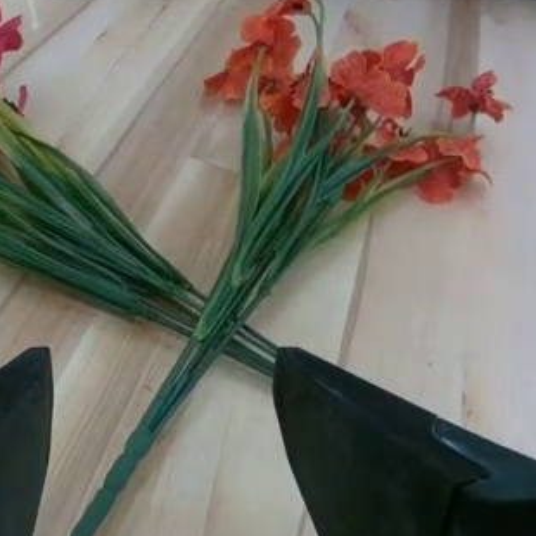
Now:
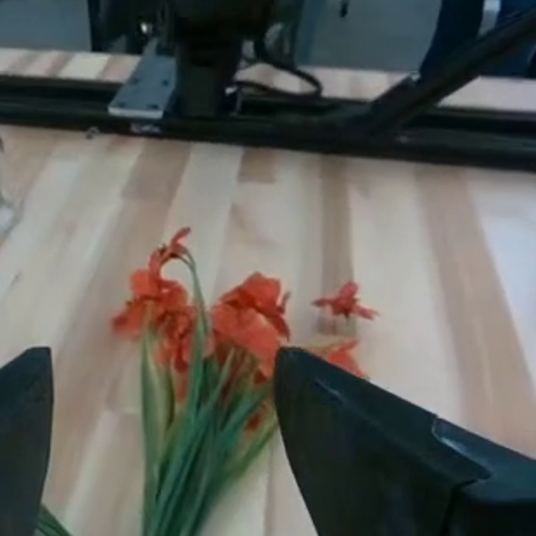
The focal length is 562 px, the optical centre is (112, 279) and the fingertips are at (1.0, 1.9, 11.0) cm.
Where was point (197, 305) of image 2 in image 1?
[317, 57]
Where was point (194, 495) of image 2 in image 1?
[293, 226]
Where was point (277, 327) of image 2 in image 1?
[403, 92]
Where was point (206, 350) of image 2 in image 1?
[322, 97]
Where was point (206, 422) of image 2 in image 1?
[312, 165]
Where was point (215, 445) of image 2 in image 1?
[318, 190]
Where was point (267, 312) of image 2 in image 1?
[394, 74]
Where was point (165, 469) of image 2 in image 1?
[263, 198]
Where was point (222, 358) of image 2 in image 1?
[341, 104]
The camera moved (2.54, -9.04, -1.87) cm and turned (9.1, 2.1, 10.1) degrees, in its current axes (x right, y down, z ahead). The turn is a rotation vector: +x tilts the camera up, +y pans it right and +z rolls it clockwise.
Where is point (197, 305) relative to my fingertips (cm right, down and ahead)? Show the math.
Same point in image 1: (317, 57)
Lens distortion: small
With the camera's turn undone = (317, 57) rotated by (-9.1, -2.1, -10.1) degrees = (252, 128)
Shift in y = 128 - 305 = -177 px
Pixels from centre = 128 - 279 = -151 px
Depth = (focal length · move down - pixels from centre · move ahead) / shift = (562 · (-9.04) - (-151) · (-1.87)) / (-177) = (-5080.48 - 282.37) / (-177) = -5362.85 / (-177) = 30.3 cm
Right of the camera = (x - centre x) · depth / focal length = (197 - 112) · 30.3 / 562 = 4.6 cm
Down from the camera = (y - centre y) · depth / focal length = (305 - 279) · 30.3 / 562 = 1.4 cm
From the fingertips = (right, down, depth) - fingertips = (4.6, 1.4, 30.3) - (1.0, 1.9, 11.0) = (3.6, -0.5, 19.3) cm
If I closed now, would that point be between the fingertips? no
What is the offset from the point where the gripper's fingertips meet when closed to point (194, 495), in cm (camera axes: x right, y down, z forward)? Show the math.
Same point in image 1: (293, 226)
Lens distortion: small
With the camera's turn undone = (293, 226) rotated by (-9.1, -2.1, -10.1) degrees = (265, 286)
Shift in y = 286 - 495 = -209 px
Pixels from centre = 286 - 279 = 7 px
Depth = (focal length · move down - pixels from centre · move ahead) / shift = (562 · (-9.04) - 7 · (-1.87)) / (-209) = (-5080.48 - (-13.09)) / (-209) = -5067.39 / (-209) = 24.2 cm
Right of the camera = (x - centre x) · depth / focal length = (194 - 112) · 24.2 / 562 = 3.5 cm
Down from the camera = (y - centre y) · depth / focal length = (495 - 279) · 24.2 / 562 = 9.3 cm
From the fingertips = (right, down, depth) - fingertips = (3.5, 9.3, 24.2) - (1.0, 1.9, 11.0) = (2.5, 7.4, 13.2) cm
If I closed now, would that point be between the fingertips? no
